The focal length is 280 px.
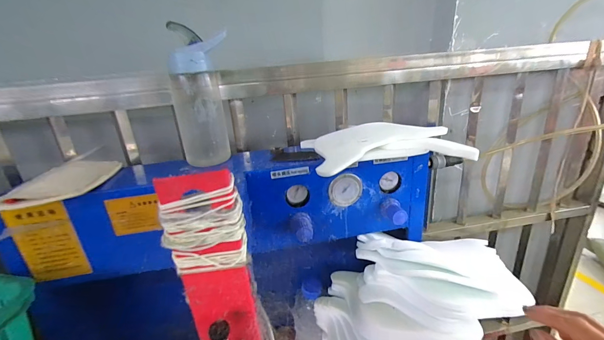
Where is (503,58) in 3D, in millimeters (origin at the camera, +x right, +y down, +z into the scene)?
(405, -224, 566)

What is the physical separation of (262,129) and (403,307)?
46.9 cm

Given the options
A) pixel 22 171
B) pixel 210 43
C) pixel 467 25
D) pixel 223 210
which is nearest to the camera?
pixel 223 210

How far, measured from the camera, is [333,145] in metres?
0.462

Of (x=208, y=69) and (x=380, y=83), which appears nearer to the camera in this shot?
(x=208, y=69)

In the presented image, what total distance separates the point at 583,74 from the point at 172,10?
1.725 metres

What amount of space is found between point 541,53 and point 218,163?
2.202 feet

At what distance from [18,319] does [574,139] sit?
3.592 ft

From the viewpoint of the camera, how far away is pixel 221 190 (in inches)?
9.12

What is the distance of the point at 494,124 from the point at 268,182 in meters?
0.574

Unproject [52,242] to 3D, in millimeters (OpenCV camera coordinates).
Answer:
(-370, 107, 416)

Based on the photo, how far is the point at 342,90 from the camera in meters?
0.548

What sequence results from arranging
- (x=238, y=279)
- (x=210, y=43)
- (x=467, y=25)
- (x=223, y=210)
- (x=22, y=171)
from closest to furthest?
(x=223, y=210) → (x=238, y=279) → (x=210, y=43) → (x=22, y=171) → (x=467, y=25)

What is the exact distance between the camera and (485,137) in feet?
2.240

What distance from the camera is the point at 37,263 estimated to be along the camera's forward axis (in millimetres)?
414

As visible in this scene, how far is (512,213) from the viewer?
0.729 m

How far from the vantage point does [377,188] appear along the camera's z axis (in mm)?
485

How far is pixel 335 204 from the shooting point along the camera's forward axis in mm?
479

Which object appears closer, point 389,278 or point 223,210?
point 223,210

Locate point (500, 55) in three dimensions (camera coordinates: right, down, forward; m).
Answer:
(0.396, -0.228, 0.562)

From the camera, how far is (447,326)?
417 mm

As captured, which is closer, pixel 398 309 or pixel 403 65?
pixel 398 309

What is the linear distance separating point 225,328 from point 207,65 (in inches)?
14.26
